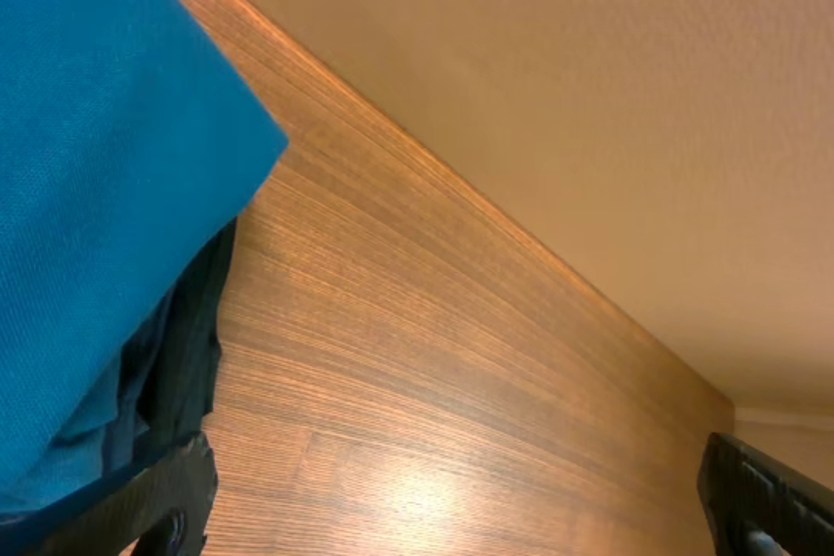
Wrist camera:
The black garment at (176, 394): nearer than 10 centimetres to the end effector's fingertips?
Nope.
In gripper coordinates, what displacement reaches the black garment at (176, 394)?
14.9 centimetres left, 9.8 centimetres down and 13.8 centimetres forward.
